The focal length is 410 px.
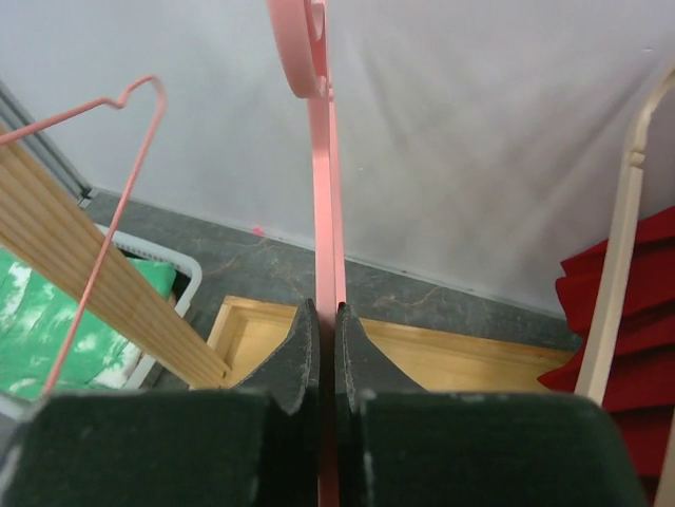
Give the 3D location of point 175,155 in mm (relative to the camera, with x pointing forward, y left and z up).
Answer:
(657, 256, 158)

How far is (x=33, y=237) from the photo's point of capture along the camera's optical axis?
0.816ft

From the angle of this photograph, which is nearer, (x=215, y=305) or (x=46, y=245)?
(x=46, y=245)

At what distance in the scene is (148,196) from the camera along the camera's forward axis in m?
0.80

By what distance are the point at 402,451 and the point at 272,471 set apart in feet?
0.05

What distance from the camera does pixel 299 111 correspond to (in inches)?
19.31

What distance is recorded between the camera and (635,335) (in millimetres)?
357

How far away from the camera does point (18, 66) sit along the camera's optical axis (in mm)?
608

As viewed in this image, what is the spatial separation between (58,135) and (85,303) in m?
0.59

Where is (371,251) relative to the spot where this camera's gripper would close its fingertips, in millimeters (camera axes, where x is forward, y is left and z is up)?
(531, -61, 25)

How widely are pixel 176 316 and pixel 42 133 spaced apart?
556 mm

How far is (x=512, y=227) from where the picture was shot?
520mm

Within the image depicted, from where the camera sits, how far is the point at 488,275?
619mm

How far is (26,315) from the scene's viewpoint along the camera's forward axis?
1.900 ft

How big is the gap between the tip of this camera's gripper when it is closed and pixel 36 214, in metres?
0.21

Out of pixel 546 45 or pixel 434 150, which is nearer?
pixel 546 45

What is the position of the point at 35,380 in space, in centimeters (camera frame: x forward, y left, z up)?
(51.2, 37.7, -15.8)

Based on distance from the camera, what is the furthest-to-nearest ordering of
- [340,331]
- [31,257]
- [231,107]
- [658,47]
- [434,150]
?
1. [231,107]
2. [434,150]
3. [658,47]
4. [31,257]
5. [340,331]

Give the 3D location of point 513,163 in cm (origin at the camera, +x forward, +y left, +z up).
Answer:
(44.2, -19.1, 9.8)

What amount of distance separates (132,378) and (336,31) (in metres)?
0.46

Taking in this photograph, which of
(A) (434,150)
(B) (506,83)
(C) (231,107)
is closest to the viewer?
(B) (506,83)

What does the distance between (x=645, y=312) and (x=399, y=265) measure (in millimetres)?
357

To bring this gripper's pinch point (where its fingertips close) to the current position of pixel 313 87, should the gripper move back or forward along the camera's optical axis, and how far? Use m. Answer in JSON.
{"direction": "back", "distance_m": 0.037}

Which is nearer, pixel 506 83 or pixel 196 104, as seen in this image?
pixel 506 83

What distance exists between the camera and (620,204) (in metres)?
0.27

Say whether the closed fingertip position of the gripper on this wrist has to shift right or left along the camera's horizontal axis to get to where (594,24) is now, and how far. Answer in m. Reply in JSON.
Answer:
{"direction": "right", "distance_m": 0.200}

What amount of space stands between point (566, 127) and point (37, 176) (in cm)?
42.9
